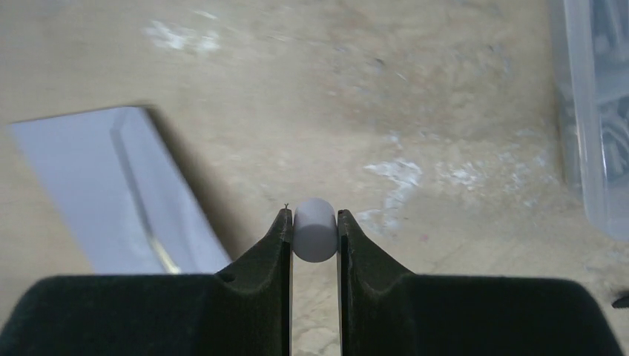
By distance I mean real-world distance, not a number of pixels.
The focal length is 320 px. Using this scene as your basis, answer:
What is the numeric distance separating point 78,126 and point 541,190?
1.013 feet

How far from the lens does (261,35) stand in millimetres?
177

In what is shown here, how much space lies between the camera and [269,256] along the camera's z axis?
3.86 inches

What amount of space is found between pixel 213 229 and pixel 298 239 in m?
0.14

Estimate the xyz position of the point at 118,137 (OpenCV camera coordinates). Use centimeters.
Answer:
(-14.3, -3.2, 22.5)

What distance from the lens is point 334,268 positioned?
241mm

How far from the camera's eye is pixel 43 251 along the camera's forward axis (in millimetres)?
301

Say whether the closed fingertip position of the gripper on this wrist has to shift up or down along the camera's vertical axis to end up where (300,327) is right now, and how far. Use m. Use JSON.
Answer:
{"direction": "down", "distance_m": 0.100}

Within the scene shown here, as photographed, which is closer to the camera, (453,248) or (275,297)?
(275,297)

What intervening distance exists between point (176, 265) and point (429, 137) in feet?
0.74

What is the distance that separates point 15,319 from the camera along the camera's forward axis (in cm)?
3.2

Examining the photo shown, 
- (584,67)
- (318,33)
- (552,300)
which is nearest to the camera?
(552,300)

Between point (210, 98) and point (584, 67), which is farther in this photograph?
point (210, 98)

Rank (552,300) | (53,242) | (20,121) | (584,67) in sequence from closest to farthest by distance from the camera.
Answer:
1. (552,300)
2. (584,67)
3. (20,121)
4. (53,242)

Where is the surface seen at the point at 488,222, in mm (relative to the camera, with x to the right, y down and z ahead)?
(106, 25, 202)

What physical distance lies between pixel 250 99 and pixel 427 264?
16.2 cm

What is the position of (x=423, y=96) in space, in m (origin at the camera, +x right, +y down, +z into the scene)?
(0.056, -0.047, 0.175)

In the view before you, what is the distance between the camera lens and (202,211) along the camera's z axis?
24.1cm

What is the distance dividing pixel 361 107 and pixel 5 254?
376 millimetres

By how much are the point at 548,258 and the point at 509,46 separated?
0.14 meters

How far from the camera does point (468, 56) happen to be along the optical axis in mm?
162

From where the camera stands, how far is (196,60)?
0.625 feet

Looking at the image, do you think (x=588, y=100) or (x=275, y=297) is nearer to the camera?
(x=275, y=297)

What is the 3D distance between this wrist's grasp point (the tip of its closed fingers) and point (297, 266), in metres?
0.11

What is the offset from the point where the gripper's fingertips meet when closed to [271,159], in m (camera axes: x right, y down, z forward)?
(-0.030, -0.041, 0.062)

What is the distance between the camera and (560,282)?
0.04m

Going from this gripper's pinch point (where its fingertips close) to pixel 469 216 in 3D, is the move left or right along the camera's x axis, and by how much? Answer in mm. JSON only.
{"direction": "right", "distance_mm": 96}
